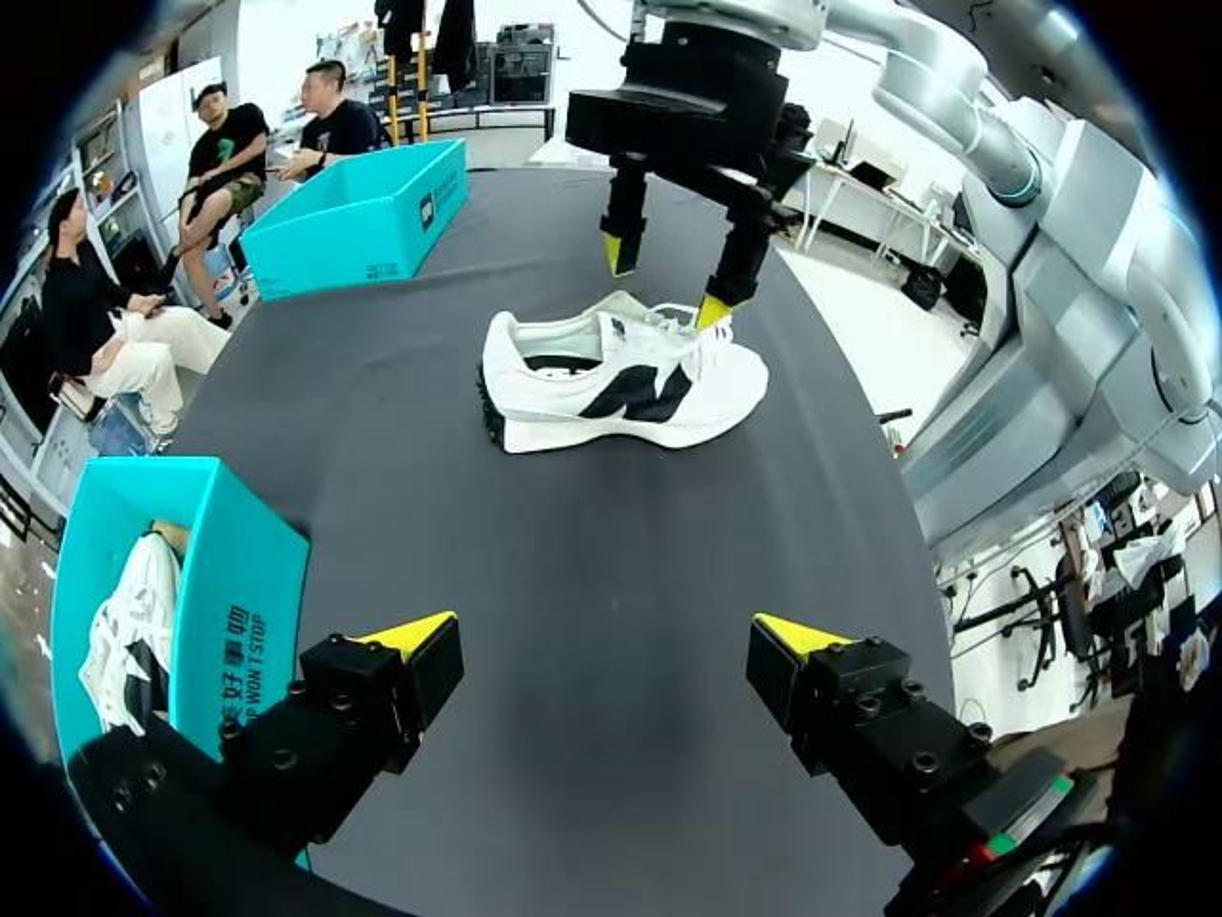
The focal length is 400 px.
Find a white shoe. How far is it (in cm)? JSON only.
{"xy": [608, 371], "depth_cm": 31.3}
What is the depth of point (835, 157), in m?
2.104
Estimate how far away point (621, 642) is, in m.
0.288
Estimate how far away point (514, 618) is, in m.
0.287
